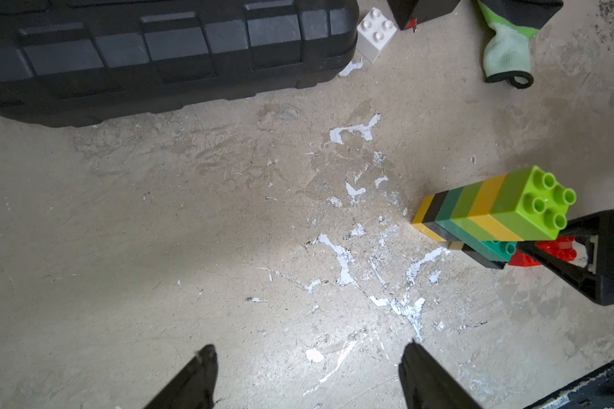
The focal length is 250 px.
Poking the black case at (64, 62) so it moves away from the image's vertical centre line: right or left side? Answer in JSON. -> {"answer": "right"}
Panning which way, left or right, would carry the black case at (64, 62) out of view before it ever reaches the centre? Answer in JSON. -> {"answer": "right"}
To nudge the lime brick at (531, 204) with the gripper, which way should the gripper head, right or left, from the camera's view? Answer in JSON. -> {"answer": "right"}
